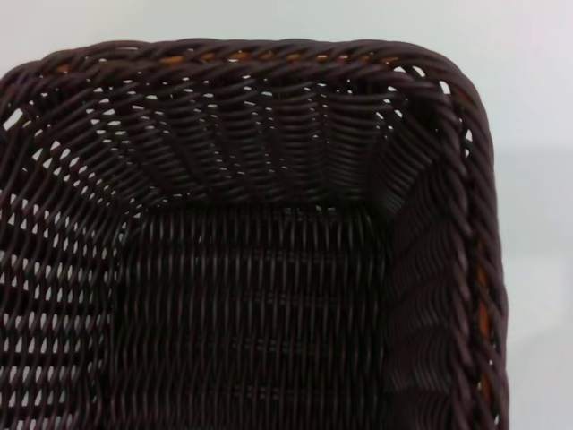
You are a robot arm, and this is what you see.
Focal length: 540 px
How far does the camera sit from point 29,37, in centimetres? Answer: approx. 34.4 centimetres
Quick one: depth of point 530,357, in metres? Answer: approx. 0.285 metres
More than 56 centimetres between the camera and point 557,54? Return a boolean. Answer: false
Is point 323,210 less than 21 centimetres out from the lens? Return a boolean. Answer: false
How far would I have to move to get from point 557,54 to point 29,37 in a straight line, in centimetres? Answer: approx. 32.0 centimetres
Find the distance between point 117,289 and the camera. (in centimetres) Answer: approx. 30.7 centimetres
